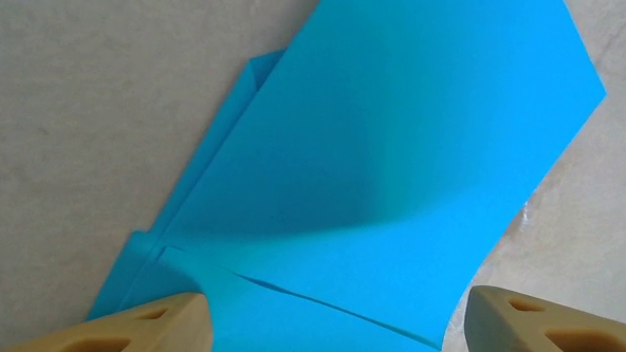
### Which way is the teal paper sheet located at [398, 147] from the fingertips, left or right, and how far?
right 0.7in

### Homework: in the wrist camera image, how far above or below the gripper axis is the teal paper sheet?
up 1.0in

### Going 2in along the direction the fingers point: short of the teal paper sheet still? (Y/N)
N

